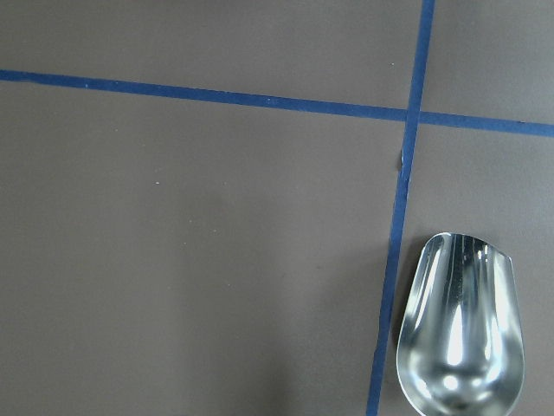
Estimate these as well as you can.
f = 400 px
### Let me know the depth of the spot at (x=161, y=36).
around 34.9 cm

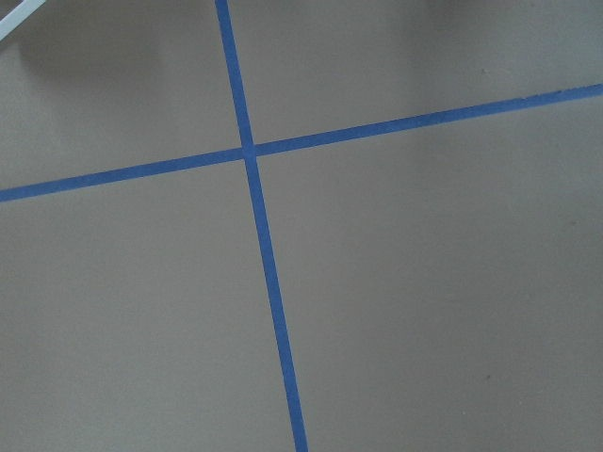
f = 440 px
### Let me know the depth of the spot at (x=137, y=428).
around 35.2 cm

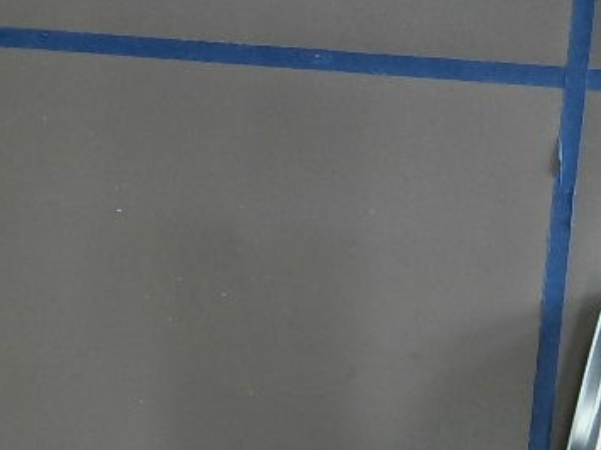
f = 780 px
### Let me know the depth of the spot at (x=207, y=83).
around 38.8 cm

